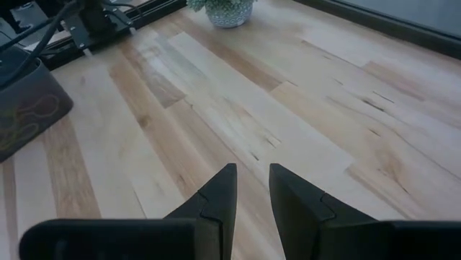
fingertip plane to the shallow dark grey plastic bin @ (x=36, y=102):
0.237 m
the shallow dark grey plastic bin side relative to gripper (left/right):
left
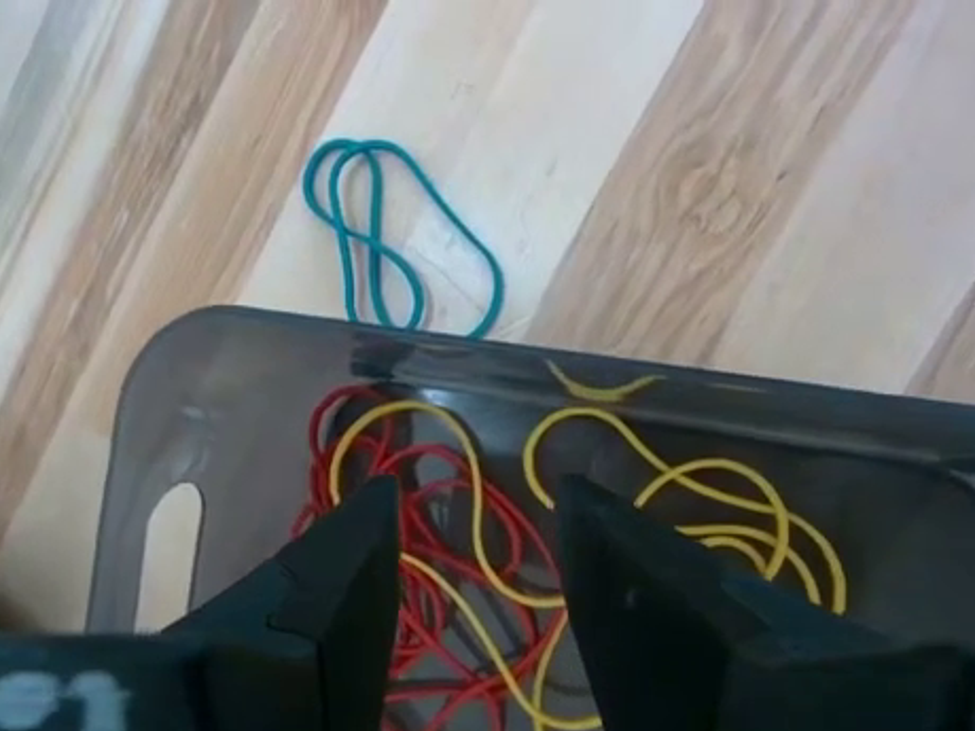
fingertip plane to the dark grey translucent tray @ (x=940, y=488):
0.048 m
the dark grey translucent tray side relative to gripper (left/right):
right
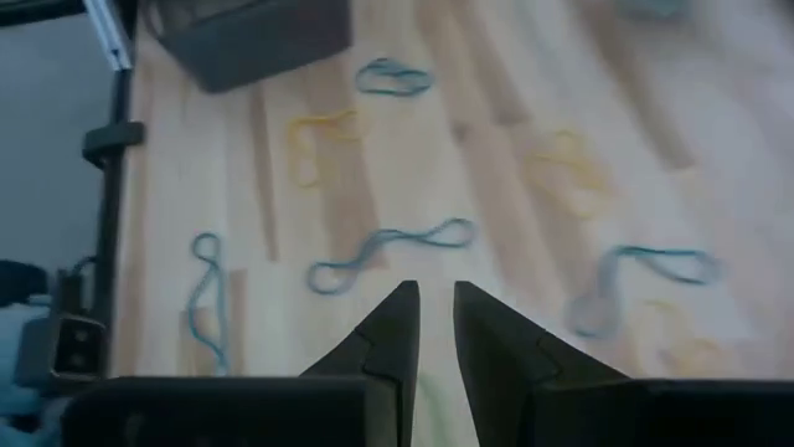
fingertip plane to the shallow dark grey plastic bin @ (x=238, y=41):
0.320 m
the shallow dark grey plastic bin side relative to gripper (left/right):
left
